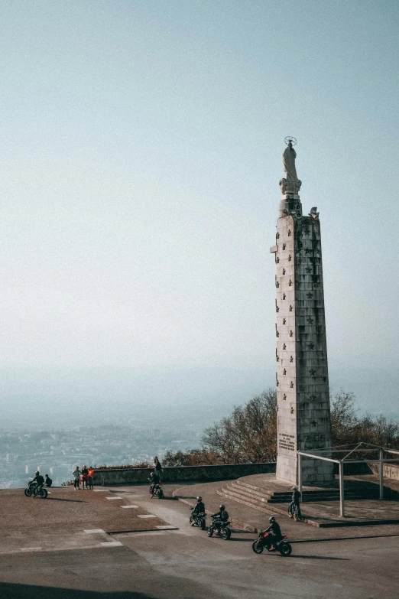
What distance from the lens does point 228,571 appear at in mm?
24906

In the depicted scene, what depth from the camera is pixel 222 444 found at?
6262 centimetres

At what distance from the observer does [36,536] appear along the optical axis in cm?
3016

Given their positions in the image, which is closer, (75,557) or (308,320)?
(75,557)

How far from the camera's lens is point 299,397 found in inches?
1585

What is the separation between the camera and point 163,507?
3762 centimetres

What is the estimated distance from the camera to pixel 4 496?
40.7 meters

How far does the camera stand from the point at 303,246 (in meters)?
41.4

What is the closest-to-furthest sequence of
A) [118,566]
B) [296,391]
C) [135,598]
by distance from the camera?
[135,598]
[118,566]
[296,391]

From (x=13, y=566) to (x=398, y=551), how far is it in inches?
588

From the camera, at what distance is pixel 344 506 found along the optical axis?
35906mm

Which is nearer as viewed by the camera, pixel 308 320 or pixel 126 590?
pixel 126 590

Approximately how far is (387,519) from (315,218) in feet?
58.2

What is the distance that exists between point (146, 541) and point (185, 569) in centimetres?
494

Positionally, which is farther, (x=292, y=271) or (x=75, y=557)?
(x=292, y=271)

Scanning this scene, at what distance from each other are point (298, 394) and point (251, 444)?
70.5 feet

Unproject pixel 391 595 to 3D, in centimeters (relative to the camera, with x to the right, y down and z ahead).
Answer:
(609, 937, 2206)

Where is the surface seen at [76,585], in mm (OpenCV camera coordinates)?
(-4003, 9327, 22734)

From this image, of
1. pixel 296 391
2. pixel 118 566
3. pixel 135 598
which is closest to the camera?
pixel 135 598

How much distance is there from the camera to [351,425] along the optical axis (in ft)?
209

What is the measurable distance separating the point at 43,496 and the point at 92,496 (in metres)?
2.86

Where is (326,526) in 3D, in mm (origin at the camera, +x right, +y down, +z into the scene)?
(5879, 10486, 32188)

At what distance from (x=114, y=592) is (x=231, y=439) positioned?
4083 cm
